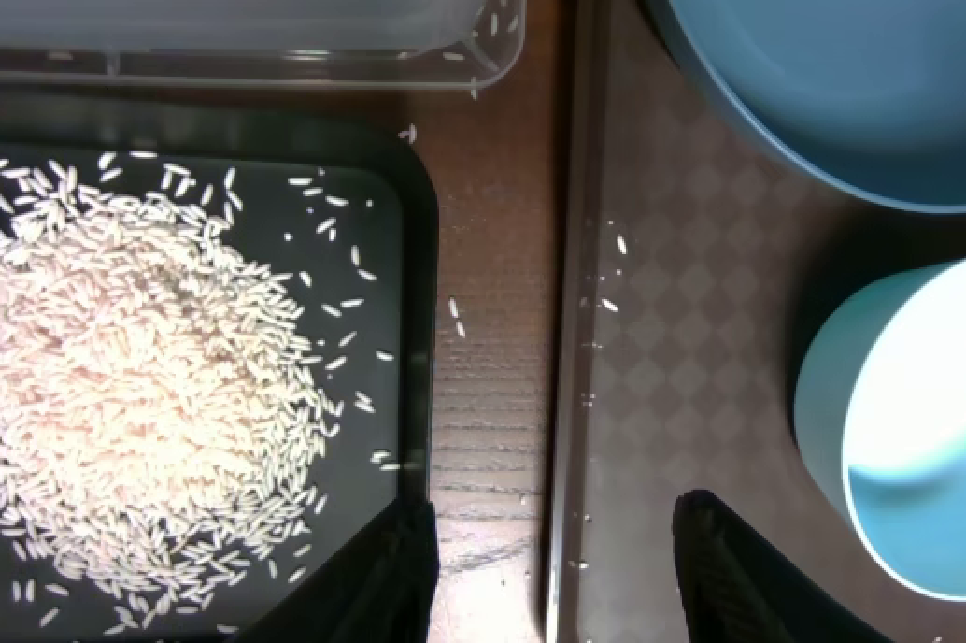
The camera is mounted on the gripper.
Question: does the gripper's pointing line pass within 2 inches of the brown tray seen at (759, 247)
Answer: No.

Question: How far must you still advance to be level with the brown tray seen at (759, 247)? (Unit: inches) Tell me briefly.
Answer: Around 5.6 inches to go.

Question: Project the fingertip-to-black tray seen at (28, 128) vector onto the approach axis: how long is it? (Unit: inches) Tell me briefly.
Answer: Still 4.2 inches.

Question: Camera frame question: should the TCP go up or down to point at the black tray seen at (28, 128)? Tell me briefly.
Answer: Up, as the camera sees it.

